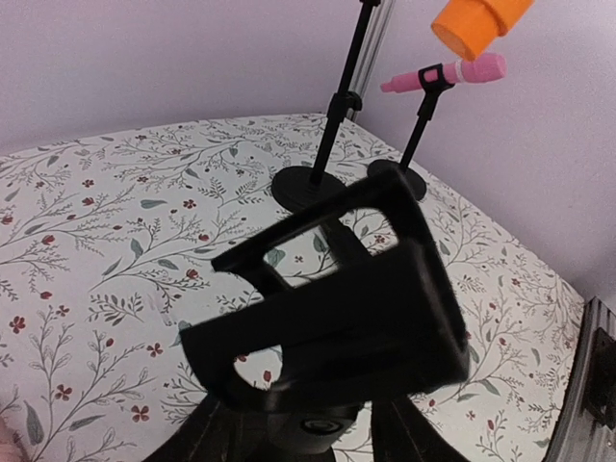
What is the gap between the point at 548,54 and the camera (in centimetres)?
43.9

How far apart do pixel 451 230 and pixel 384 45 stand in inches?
19.65

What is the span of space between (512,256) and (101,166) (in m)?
0.654

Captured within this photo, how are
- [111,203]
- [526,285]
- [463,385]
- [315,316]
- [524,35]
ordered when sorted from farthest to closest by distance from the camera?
[524,35] → [526,285] → [111,203] → [463,385] → [315,316]

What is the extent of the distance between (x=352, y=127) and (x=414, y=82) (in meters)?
0.272

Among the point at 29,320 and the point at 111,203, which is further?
the point at 111,203

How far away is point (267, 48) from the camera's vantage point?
0.574 metres

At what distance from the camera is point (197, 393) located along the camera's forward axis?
8.35 inches

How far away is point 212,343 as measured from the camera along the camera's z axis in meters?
0.050

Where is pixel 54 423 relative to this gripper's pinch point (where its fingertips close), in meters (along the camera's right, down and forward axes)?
(-0.175, 0.086, 0.060)

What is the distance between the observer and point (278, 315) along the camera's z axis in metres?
0.046

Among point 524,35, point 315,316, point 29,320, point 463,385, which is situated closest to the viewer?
point 315,316

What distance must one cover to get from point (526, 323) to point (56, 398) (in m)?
0.517

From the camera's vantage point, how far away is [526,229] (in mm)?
564

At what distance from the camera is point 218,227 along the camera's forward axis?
358 mm

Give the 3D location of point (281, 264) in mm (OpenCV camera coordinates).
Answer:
(-24, 39, 340)

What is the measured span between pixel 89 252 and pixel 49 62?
0.320 m

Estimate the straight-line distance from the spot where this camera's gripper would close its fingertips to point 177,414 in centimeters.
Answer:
15.8

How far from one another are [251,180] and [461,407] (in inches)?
14.83

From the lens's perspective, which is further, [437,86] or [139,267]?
[437,86]

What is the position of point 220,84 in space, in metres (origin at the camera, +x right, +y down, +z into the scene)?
(-0.158, -0.267, 0.565)

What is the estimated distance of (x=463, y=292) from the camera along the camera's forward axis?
379mm

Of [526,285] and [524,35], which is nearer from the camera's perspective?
[526,285]

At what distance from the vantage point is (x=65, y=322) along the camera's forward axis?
0.216m

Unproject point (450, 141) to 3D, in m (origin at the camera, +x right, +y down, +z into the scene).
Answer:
(0.318, -0.186, 0.651)

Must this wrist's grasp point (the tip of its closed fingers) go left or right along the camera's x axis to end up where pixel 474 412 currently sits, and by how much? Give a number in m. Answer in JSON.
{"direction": "right", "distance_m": 0.159}

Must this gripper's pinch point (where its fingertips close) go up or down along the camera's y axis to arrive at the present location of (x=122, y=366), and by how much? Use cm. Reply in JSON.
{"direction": "down", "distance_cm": 5.4}
